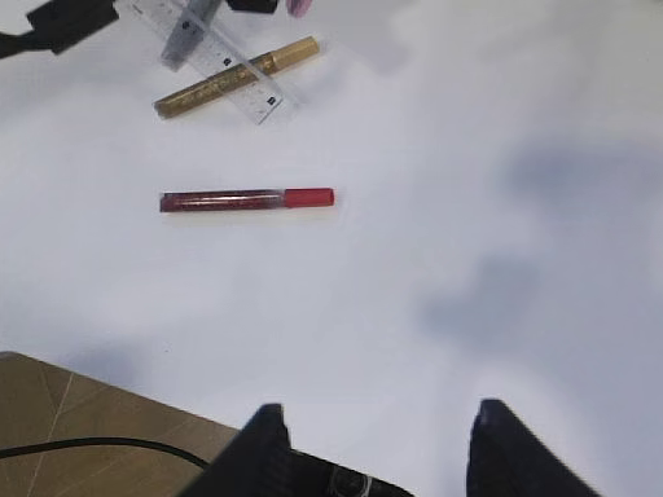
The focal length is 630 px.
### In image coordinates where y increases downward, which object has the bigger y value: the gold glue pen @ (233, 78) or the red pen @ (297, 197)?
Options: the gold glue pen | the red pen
the red pen

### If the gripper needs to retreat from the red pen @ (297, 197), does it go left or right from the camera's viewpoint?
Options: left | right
right

